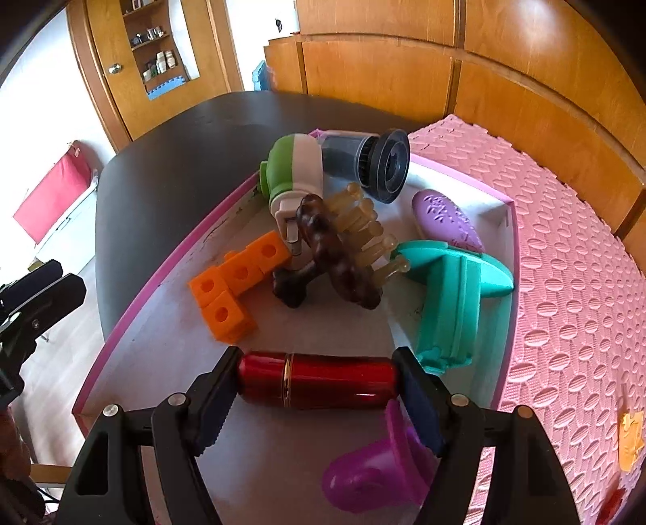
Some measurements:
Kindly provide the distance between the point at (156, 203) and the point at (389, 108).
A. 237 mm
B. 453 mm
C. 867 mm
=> B
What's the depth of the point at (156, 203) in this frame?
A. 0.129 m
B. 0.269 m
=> B
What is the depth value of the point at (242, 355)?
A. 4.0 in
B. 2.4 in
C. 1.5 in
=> A
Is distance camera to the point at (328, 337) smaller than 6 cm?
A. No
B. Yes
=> A
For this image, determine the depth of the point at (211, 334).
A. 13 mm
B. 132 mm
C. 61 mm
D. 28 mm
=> B
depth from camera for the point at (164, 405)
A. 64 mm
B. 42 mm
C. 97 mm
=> A
